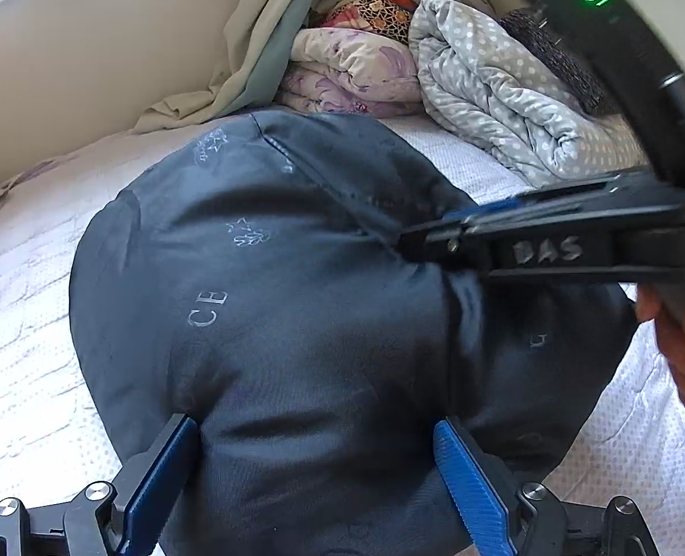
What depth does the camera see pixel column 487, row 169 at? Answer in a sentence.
The depth of pixel column 487, row 169 is 48.8 cm.

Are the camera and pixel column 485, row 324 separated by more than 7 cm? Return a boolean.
true

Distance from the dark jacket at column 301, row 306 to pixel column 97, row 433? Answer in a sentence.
The estimated distance from the dark jacket at column 301, row 306 to pixel column 97, row 433 is 18.0 cm.

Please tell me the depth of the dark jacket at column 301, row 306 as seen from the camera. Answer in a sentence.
The dark jacket at column 301, row 306 lies at roughly 12.7 cm from the camera.

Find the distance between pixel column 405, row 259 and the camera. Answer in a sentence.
The z-distance from the camera to pixel column 405, row 259 is 15.9 cm.

